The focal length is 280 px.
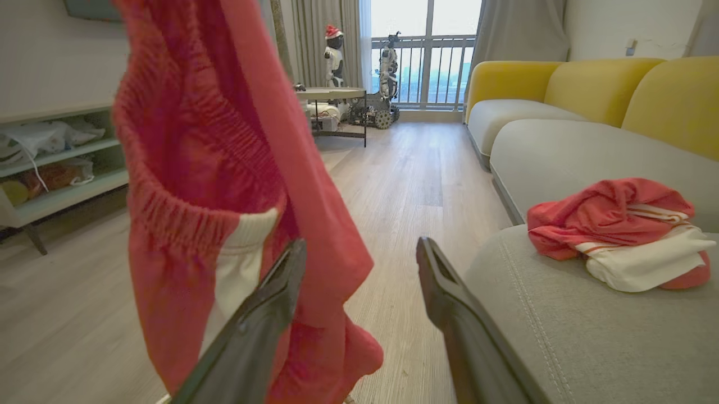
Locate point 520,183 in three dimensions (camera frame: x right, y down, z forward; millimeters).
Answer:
(617, -73, 1067)

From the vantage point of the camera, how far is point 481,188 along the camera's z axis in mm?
1542

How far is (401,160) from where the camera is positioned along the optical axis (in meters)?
2.08

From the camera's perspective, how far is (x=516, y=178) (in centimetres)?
111.4

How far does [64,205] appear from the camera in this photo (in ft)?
3.68

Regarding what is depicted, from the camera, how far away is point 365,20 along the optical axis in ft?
10.68

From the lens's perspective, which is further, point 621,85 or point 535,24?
point 535,24

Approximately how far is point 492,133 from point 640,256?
156.2cm

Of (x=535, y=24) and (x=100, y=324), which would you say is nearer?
(x=100, y=324)

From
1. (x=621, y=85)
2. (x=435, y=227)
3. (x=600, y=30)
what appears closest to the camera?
(x=435, y=227)

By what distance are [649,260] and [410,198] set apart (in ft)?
3.85

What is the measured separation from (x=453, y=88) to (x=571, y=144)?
283.5cm

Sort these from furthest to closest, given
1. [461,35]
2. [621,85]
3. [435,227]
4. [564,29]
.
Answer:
[461,35] > [564,29] > [621,85] > [435,227]

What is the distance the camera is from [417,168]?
1891 millimetres

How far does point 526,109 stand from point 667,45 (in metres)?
0.78

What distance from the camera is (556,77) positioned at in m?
2.19

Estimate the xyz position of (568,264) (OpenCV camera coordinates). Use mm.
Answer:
(272, 81, 360)

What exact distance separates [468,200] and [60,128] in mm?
1842

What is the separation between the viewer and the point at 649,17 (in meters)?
1.61

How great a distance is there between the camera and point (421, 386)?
1.915ft

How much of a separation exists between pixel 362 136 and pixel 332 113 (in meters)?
0.79

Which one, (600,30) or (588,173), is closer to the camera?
(588,173)

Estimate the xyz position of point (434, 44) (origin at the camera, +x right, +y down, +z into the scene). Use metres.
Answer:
(0.904, -1.900, 3.330)
